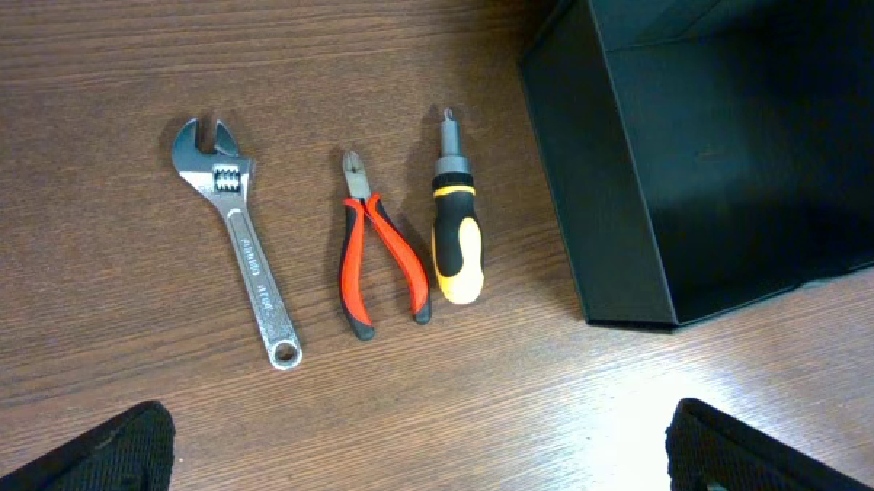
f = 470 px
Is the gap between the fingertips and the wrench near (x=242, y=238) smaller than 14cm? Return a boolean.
false

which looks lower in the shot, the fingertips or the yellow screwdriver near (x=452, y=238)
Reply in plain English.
In the shot, the fingertips appear lower than the yellow screwdriver near (x=452, y=238).

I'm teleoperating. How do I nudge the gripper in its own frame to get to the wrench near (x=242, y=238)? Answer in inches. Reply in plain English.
The fingertips will meet the wrench near (x=242, y=238) after a gripper-frame move of 4.2in to the left, 1.3in down and 6.8in forward.

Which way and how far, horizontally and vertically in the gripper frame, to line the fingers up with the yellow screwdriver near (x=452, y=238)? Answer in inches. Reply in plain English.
The in-plane displacement from the gripper axis to the yellow screwdriver near (x=452, y=238) amounts to 0.5in to the right and 1.3in down.

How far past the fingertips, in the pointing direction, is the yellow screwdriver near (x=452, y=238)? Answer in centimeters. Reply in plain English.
The forward offset of the yellow screwdriver near (x=452, y=238) from the gripper's fingertips along the gripper's axis is 17.6cm.

